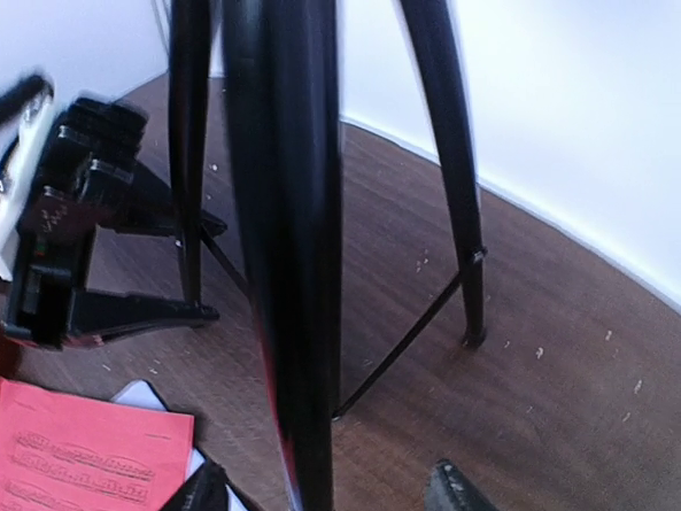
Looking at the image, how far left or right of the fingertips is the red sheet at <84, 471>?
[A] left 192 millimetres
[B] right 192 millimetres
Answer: A
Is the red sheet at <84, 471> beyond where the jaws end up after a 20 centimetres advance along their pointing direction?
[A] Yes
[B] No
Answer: B
